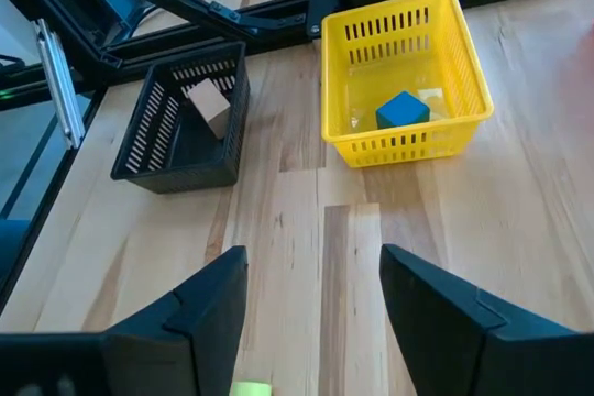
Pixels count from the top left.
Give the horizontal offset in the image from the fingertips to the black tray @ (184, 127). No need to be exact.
Left by 125 millimeters.
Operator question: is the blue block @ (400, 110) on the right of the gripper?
Yes.
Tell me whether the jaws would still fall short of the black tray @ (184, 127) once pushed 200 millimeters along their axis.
Yes.
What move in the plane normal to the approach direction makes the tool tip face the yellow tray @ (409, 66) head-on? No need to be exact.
Right by 111 millimeters; up by 54 millimeters.
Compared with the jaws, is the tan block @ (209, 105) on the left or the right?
Left.
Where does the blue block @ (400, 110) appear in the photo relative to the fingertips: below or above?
Above.
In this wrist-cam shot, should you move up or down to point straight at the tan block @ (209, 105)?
Up.
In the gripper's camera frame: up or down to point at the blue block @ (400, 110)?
Up.
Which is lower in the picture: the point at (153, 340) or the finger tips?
The point at (153, 340).
